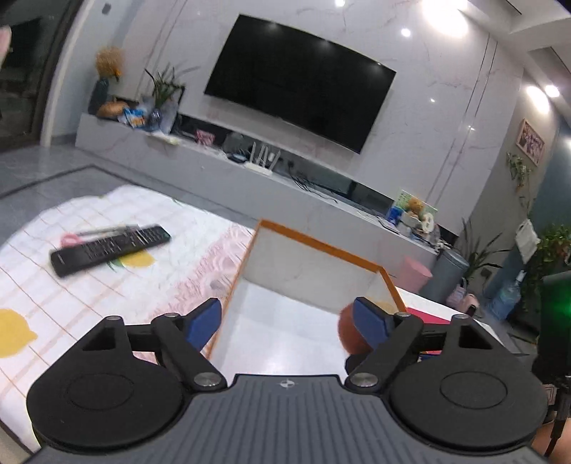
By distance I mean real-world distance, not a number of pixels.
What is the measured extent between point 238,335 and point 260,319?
1.99 inches

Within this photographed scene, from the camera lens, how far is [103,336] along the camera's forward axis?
0.243ft

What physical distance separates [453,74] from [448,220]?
1.21 m

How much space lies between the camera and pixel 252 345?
31.2cm

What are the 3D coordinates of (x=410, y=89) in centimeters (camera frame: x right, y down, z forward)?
(90.1, -108.2, 156.7)

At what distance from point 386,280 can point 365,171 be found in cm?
163.0

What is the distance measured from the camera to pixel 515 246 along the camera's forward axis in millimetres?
1922

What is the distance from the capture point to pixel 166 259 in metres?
0.39

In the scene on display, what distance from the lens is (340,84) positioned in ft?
5.02

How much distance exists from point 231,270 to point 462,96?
7.077ft

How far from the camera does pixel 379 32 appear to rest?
1.42m

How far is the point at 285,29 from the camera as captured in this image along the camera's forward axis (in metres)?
1.39

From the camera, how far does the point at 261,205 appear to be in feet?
5.69

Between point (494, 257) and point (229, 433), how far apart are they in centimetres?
280.7

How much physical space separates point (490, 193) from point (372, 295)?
2197 millimetres

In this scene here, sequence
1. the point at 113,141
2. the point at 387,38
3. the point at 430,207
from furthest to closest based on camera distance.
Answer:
the point at 430,207 > the point at 113,141 > the point at 387,38

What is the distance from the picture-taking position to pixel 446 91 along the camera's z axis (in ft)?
5.03

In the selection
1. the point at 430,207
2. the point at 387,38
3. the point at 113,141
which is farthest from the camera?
the point at 430,207

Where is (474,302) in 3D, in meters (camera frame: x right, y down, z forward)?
(1.254, 0.425, 1.432)

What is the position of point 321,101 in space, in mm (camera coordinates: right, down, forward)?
(227, -901, 1588)

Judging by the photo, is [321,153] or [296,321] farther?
[321,153]

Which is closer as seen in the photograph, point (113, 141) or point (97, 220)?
point (97, 220)
